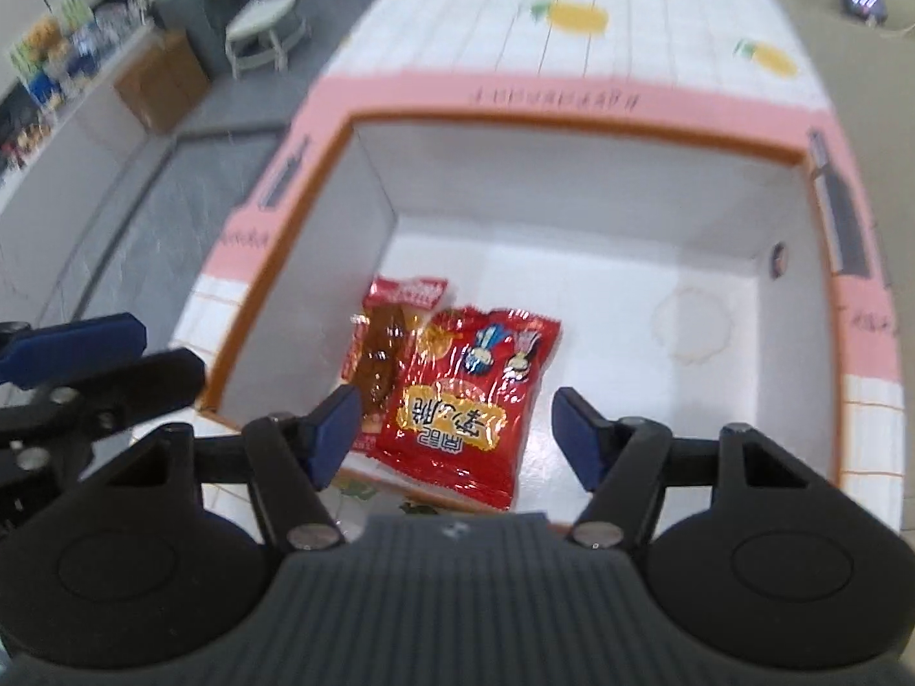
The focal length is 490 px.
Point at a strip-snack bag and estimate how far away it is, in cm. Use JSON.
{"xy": [455, 431], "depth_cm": 27.9}
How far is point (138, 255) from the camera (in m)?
1.061
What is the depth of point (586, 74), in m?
0.446
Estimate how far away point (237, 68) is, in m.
1.377
